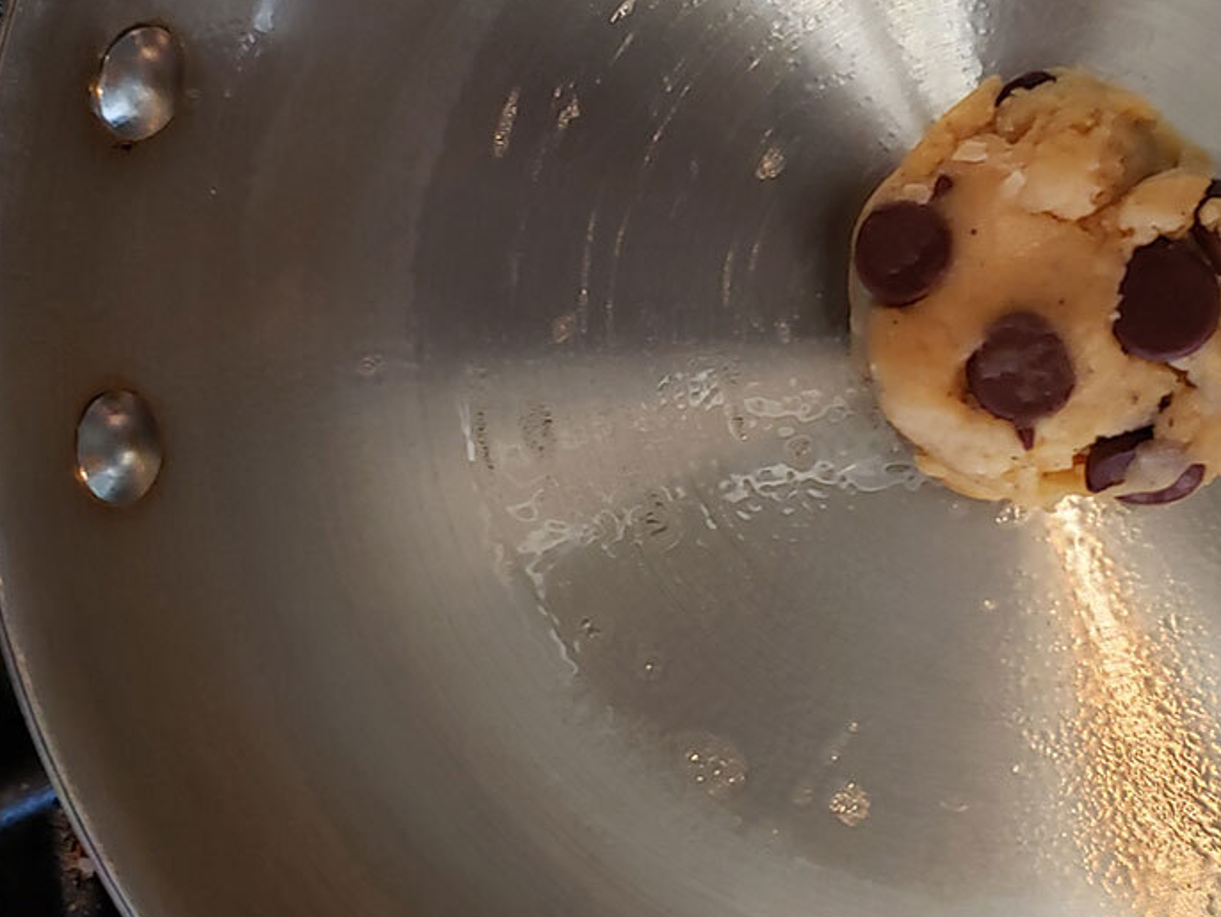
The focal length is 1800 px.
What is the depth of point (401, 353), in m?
0.183
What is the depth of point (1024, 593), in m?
0.187
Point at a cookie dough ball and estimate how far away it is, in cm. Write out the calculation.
Pixel: (1067, 300)
Edges: (935, 125), (1204, 479)
Size in the image = √((1204 − 935)² + (479 − 125)²) = 445 px
Physical size ≈ 4.4 cm
Depth = focal length × physical size / size in the image = 1800 × 4.4 / 445 = 17.8 cm
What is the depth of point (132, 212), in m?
0.165
